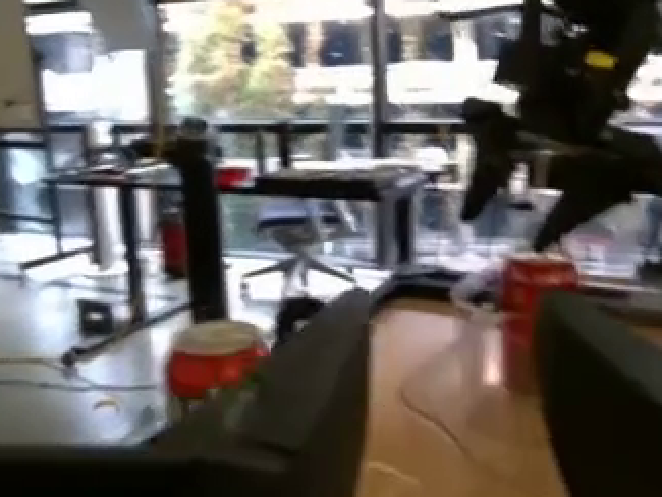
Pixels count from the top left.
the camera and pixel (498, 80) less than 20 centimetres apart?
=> No.
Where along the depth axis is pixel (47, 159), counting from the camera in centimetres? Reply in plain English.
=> Close to 377 centimetres.
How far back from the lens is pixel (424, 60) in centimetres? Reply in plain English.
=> The depth is 302 centimetres.
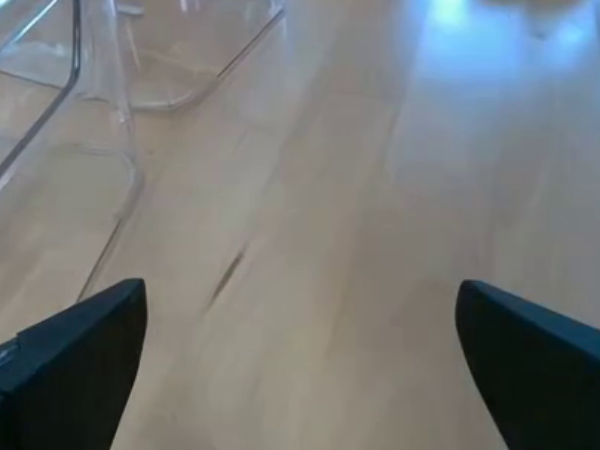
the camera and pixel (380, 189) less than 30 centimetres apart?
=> Yes.
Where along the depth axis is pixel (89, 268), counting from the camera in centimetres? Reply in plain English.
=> Close to 18 centimetres.
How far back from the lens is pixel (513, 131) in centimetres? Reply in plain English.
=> The depth is 24 centimetres.
